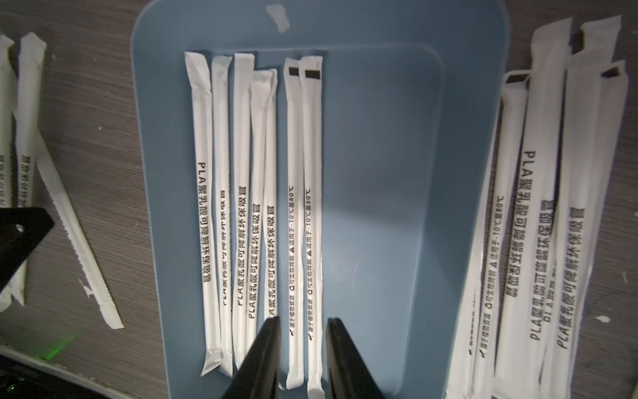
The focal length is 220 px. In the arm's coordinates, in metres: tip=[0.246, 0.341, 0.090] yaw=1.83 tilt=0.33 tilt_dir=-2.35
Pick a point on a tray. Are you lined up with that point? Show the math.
Tray: pixel (379, 207)
Where the gripper would land: (328, 256)
Error right in the picture ≈ 0.034 m
Error up in the picture ≈ 0.035 m
Picture right, in the arm's axes = (cos(yaw), sin(yaw)) = (cos(1.83), sin(1.83)) = (-0.256, 0.967)
Picture up, in the arm's axes = (-sin(yaw), cos(yaw)) = (-0.967, -0.256)
Move = error right · picture right + error up · picture up = 0.034 · (-0.256, 0.967) + 0.035 · (-0.967, -0.256) = (-0.043, 0.024) m
Goal = tip + move = (0.246, 0.341) + (-0.043, 0.024) = (0.203, 0.365) m
Length of the move = √((-0.043)² + 0.024²) = 0.049 m
Lined up (within 0.02 m)? 0.049 ≥ 0.02, so no
